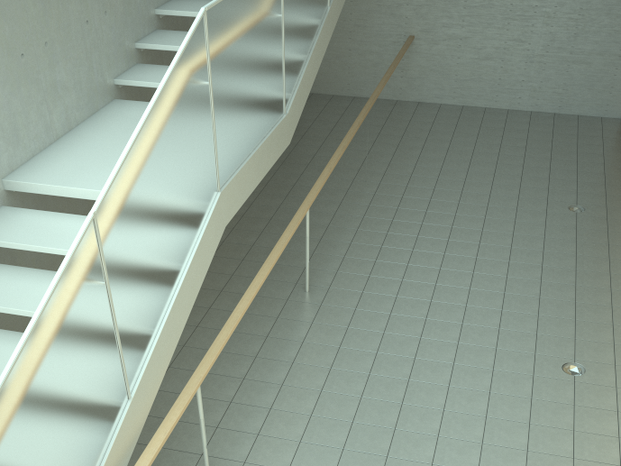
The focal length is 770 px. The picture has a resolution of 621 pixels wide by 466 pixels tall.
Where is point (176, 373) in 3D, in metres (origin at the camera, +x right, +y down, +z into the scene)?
(-1.09, 1.10, 6.20)

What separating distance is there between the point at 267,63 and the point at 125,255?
245 centimetres

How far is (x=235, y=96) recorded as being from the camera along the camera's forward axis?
211 inches

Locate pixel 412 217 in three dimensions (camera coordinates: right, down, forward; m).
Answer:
(1.11, -0.14, 8.88)

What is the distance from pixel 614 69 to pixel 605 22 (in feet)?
1.97

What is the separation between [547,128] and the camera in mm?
11462

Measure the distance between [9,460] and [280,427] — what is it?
9.27ft

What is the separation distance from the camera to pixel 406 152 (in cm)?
1063

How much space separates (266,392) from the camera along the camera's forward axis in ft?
19.6

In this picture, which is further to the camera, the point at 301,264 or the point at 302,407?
the point at 301,264

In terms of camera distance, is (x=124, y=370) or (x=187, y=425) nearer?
(x=124, y=370)

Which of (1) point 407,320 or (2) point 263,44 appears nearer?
(2) point 263,44

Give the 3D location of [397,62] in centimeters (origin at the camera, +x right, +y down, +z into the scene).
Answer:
(110, -204, 1094)

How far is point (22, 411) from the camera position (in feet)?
10.1

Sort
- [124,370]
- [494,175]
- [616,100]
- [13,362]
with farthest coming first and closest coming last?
[616,100] → [494,175] → [124,370] → [13,362]

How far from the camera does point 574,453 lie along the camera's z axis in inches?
209

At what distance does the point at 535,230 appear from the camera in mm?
8610

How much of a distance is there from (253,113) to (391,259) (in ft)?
9.03

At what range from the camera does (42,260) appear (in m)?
6.03

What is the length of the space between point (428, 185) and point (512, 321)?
3054 mm

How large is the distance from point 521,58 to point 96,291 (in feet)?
31.0

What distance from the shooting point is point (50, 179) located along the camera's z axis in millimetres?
5534

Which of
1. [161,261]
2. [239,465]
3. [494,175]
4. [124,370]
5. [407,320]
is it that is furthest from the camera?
[494,175]
